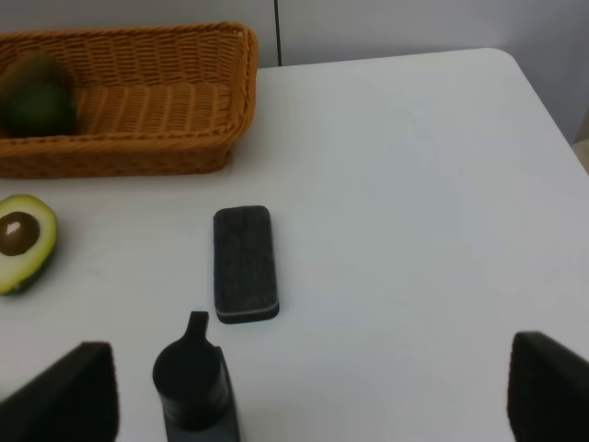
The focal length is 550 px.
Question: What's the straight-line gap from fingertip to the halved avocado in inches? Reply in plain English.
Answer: Distance is 15.5 inches.

